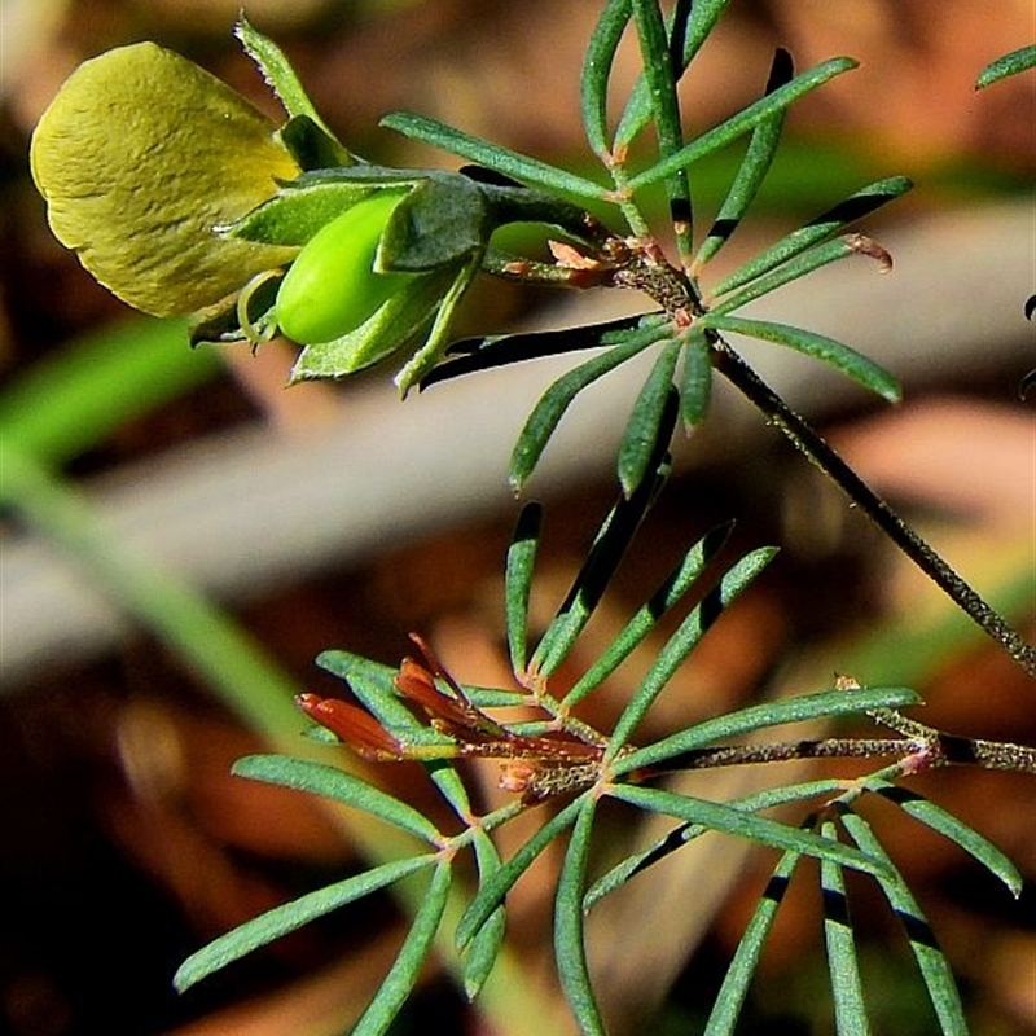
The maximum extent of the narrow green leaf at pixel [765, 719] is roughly 1 cm.
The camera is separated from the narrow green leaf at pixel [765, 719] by 10 cm.
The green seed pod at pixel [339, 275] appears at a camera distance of 9 cm.
